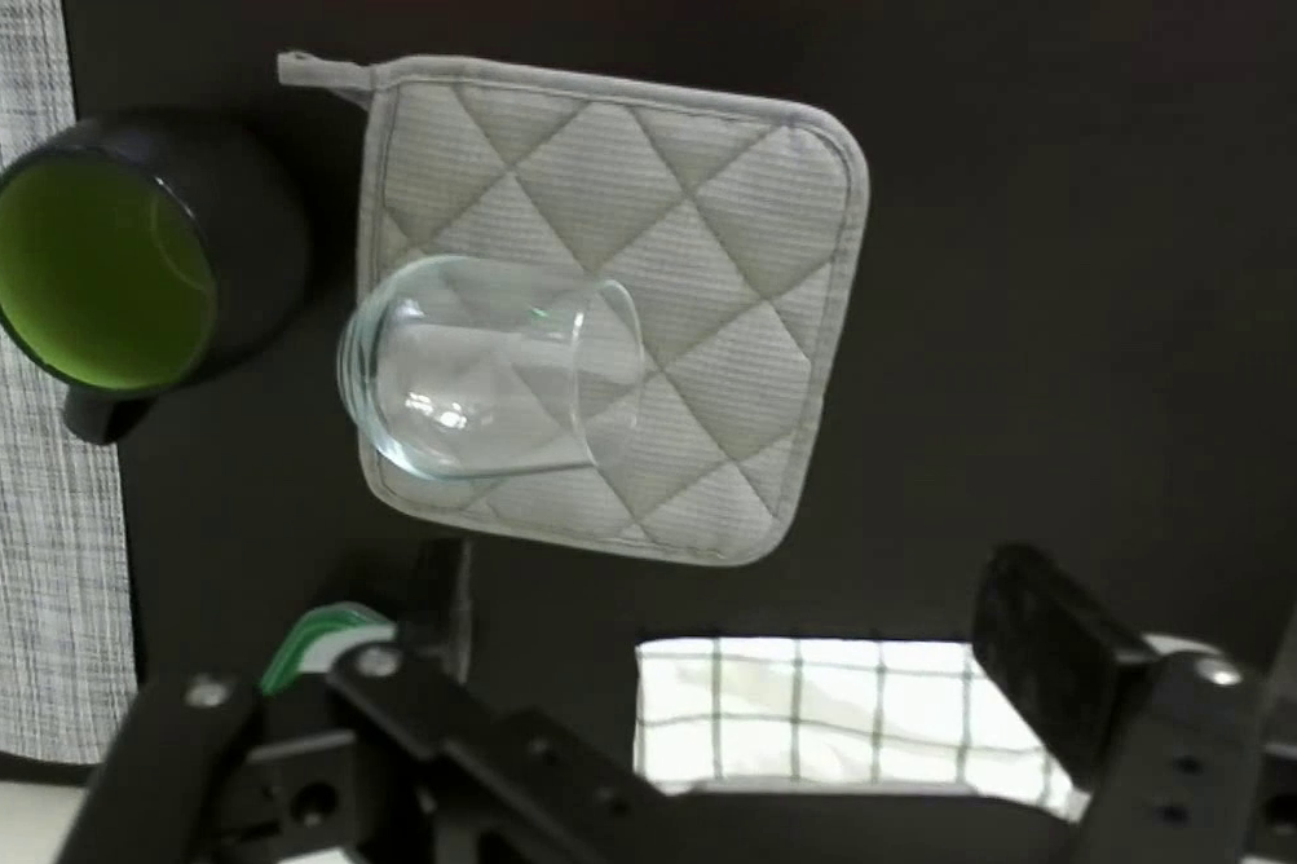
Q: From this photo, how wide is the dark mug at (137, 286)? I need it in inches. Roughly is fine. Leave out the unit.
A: 5
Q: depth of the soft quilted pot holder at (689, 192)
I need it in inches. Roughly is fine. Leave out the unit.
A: 15
